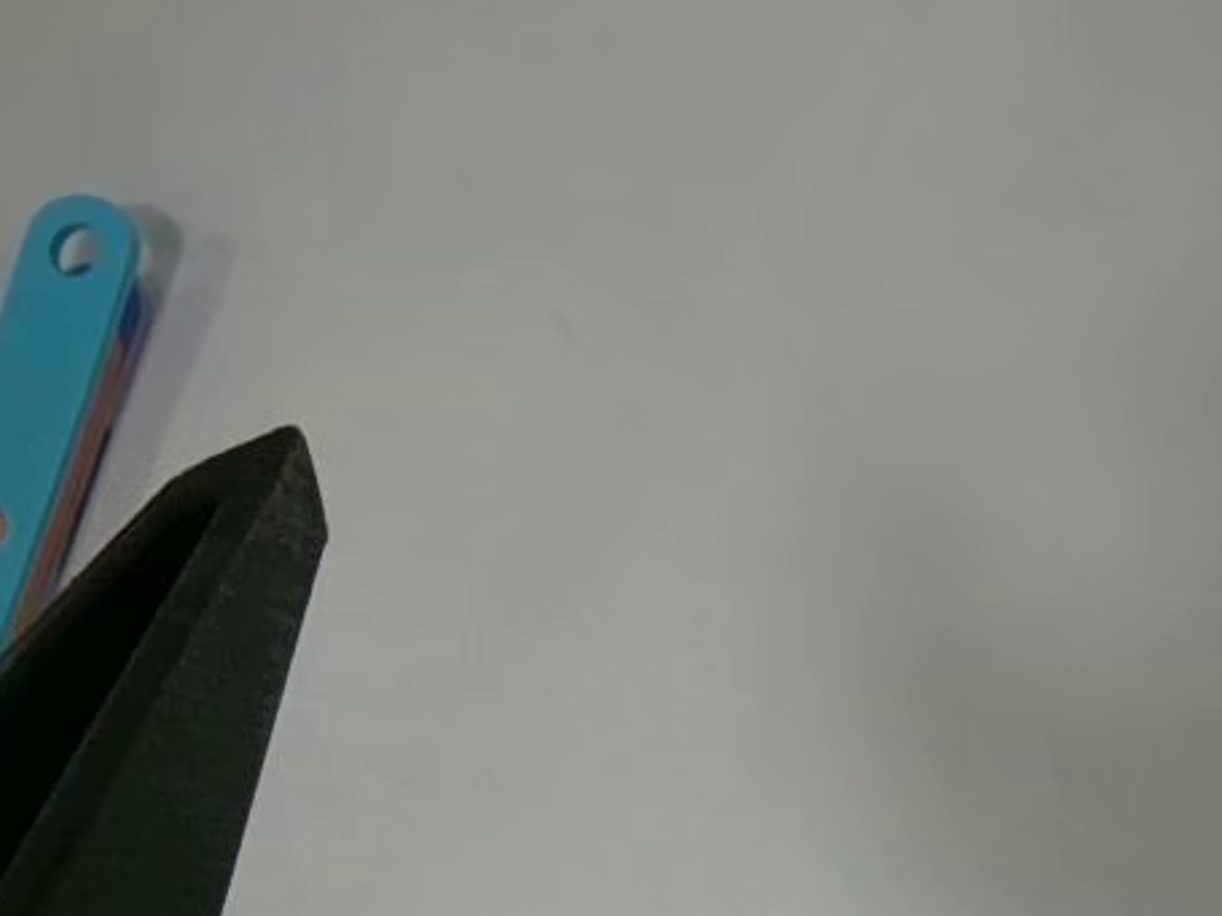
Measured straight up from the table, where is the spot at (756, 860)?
roughly 0 mm
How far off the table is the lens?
roughly 276 mm
